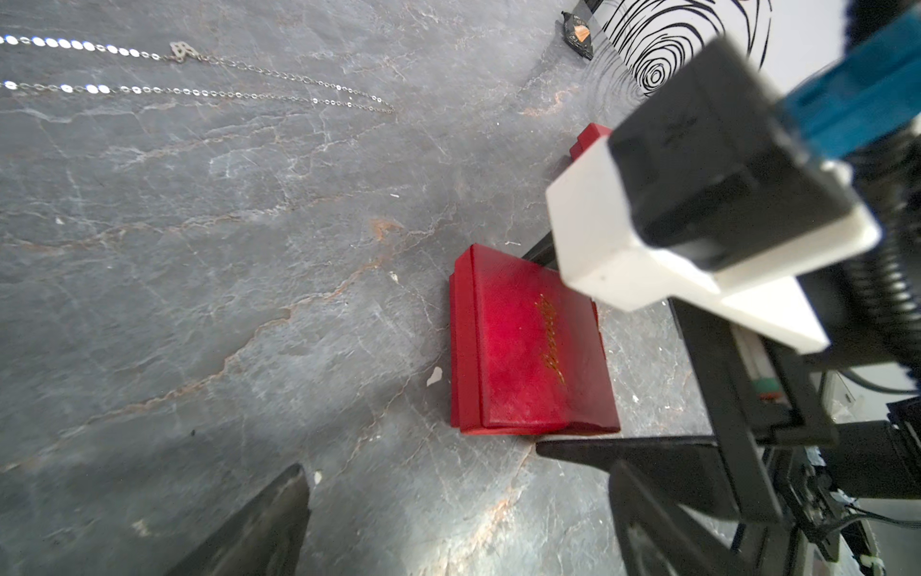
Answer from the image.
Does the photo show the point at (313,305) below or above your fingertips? Above
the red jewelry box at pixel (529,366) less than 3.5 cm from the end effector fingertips No
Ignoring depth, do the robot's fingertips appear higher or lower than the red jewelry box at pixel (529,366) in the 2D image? Lower
